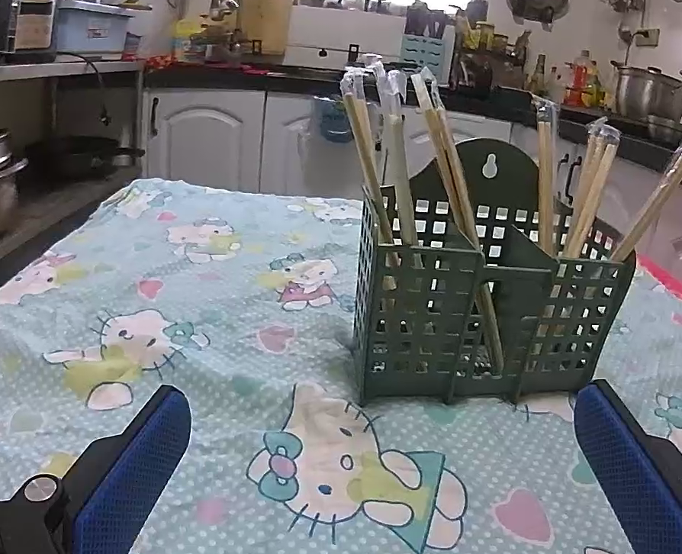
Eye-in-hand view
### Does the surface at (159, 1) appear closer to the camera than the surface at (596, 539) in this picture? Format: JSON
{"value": false}

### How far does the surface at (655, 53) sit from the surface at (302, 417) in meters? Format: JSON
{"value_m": 1.83}

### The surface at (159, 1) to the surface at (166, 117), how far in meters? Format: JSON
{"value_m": 0.59}

